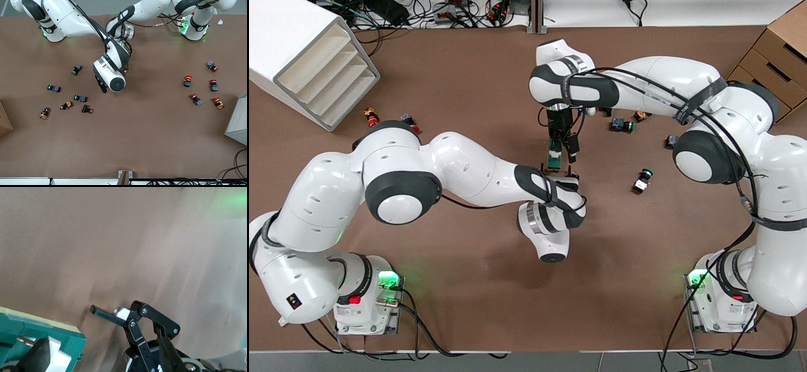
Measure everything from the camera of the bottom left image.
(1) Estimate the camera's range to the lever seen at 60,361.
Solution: ~16.1 cm
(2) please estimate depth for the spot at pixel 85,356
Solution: ~23.1 cm
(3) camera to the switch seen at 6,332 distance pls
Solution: ~12.8 cm
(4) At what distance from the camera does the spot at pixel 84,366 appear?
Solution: ~23.3 cm
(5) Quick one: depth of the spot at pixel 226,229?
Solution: ~37.8 cm
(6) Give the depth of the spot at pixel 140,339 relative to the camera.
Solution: ~21.1 cm
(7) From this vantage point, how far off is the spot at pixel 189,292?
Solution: ~34.5 cm
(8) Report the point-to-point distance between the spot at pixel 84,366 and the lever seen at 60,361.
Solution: ~8.2 cm
